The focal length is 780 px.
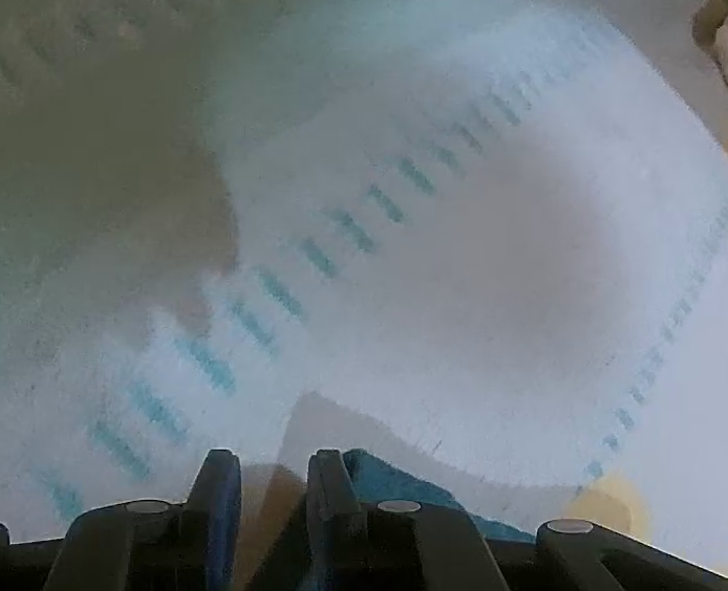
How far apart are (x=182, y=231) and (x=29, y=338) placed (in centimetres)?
7.3

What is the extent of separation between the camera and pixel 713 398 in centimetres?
40.2

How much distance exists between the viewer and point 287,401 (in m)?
0.269

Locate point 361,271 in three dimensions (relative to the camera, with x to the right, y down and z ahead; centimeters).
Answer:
(-0.1, -0.9, 31.5)

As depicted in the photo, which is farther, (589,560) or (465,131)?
(465,131)

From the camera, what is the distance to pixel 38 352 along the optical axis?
0.231 m

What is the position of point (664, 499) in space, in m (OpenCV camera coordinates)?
(0.145, 0.096, 0.346)

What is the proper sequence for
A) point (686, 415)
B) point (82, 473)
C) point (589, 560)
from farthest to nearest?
point (686, 415), point (82, 473), point (589, 560)

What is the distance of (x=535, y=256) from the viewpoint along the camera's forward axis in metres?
0.376

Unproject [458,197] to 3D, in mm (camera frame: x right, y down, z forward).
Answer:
(45, -46, 366)

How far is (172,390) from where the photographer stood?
24.9 cm

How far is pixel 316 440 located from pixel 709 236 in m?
0.334

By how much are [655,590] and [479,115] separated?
34.9cm

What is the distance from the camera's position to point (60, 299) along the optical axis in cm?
24.3

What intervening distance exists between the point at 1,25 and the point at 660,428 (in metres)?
0.355

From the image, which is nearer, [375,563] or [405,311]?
[375,563]

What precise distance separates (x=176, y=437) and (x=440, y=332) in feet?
0.407

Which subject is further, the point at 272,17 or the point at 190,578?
the point at 272,17

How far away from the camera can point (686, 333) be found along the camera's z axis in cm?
41.5

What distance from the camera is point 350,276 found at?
0.310m

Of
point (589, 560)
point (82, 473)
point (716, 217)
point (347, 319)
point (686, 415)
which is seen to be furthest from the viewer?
point (716, 217)

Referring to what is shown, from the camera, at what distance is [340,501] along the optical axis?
0.375ft
